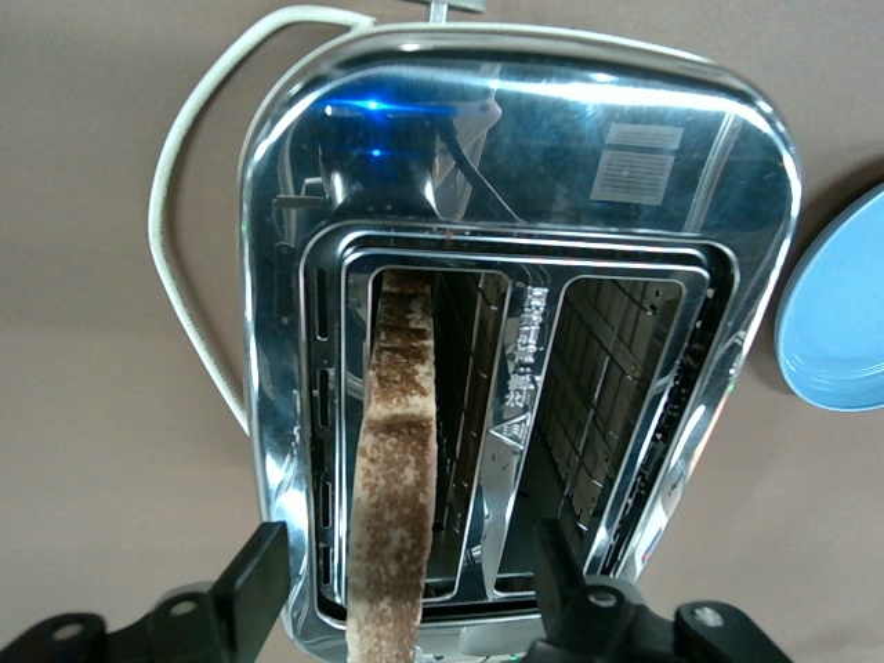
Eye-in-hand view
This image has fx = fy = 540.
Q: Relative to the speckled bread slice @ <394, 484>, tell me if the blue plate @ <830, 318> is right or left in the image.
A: right
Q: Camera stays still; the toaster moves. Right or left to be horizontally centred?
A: left
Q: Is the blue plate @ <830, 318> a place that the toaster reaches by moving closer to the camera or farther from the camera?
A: farther
